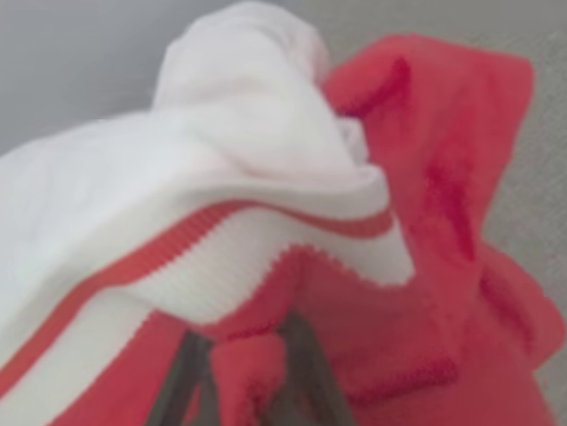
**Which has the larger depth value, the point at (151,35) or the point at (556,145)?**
The point at (151,35)

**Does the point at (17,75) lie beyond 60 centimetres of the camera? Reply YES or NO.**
NO

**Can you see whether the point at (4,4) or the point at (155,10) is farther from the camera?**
The point at (155,10)

